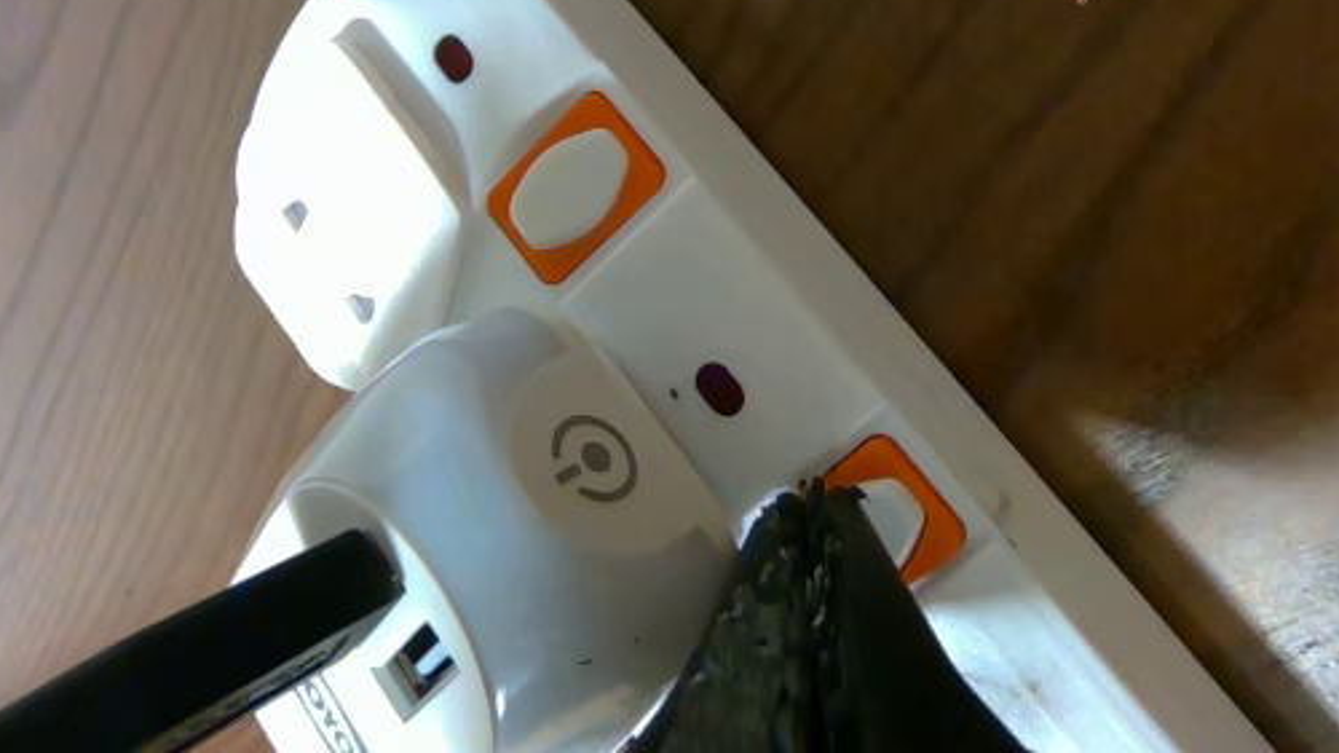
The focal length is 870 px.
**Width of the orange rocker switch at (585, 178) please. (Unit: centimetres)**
1.5 cm

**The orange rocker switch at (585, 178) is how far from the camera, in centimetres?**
10.8 cm

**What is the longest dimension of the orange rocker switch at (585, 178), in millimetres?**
21 mm

